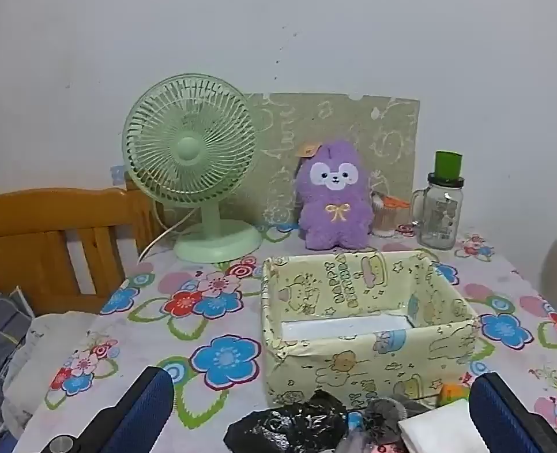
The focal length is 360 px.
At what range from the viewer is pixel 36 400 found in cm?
40.9

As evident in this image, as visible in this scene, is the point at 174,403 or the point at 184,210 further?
the point at 184,210

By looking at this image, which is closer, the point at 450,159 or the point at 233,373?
the point at 233,373

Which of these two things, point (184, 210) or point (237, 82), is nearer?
point (237, 82)

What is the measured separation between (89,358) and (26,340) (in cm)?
45.8

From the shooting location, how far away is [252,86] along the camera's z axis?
0.69 meters

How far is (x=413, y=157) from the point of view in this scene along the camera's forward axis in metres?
0.73

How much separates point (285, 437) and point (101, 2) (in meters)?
0.88

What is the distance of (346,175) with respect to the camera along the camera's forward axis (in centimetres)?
66.5

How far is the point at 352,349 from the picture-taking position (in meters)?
0.27

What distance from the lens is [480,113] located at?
68.2 cm

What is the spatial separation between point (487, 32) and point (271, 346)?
792 mm

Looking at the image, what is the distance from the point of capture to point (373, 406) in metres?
0.26

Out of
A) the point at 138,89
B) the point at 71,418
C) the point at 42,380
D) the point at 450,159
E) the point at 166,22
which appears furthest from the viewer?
the point at 138,89

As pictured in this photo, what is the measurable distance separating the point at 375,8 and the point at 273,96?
0.949ft

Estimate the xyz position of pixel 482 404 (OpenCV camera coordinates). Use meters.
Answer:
(0.060, 0.052, 0.083)

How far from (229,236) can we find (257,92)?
0.30 meters

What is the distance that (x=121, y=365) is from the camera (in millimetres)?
377

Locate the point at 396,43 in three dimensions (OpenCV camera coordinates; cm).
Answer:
(23.2, -39.1, 64.6)

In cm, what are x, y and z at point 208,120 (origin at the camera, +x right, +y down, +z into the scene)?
(-10.6, -15.9, 50.8)

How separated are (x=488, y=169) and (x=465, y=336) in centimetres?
60.0

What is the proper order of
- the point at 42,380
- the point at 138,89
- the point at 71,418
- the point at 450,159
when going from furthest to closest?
the point at 138,89 > the point at 450,159 > the point at 42,380 > the point at 71,418

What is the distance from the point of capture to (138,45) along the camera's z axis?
66.1 cm
